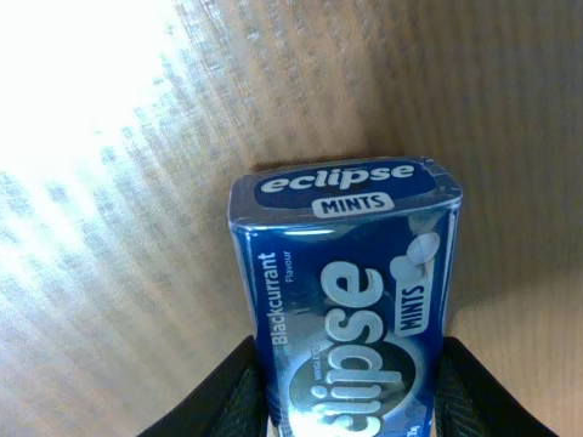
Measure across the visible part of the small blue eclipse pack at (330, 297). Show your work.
True size ≈ 3.7 cm
Edges: (248, 297), (447, 297)
Apparent size = 447 - 248 = 199 px
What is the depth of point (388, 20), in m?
0.072
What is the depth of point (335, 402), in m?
0.082
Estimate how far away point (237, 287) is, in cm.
9.3
